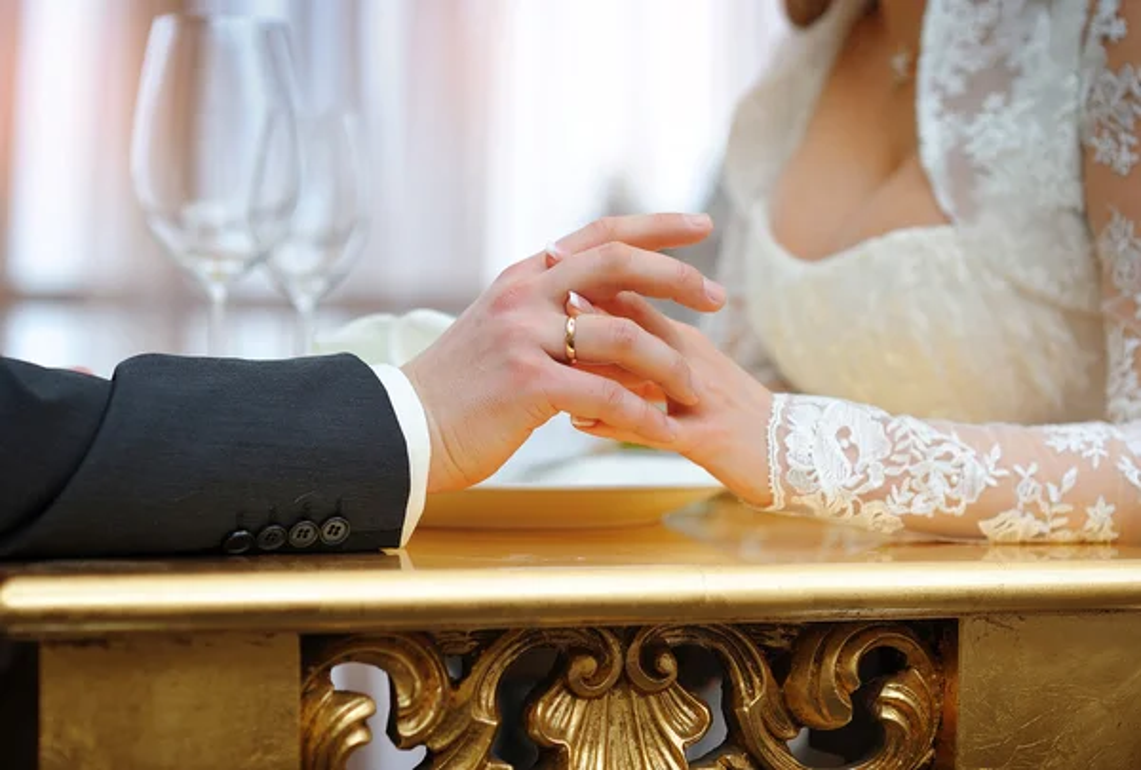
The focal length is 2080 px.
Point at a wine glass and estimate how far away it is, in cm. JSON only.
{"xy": [215, 147], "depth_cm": 128.4}
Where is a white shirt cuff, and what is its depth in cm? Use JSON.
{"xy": [411, 440], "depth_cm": 94.8}
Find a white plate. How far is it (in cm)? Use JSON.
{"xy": [577, 493], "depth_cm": 104.7}
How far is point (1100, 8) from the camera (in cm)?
130.0
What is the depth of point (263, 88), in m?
1.308
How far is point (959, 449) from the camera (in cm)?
109.2
